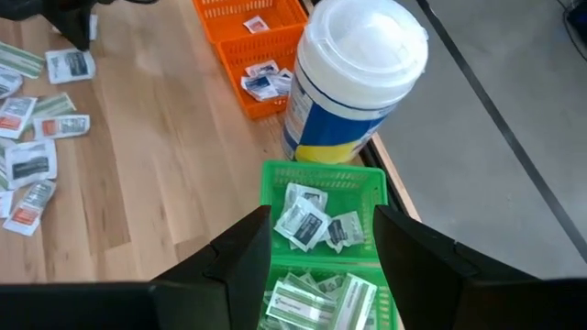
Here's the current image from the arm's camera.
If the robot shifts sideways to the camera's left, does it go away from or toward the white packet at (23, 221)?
toward

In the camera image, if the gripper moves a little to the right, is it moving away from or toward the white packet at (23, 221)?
away from

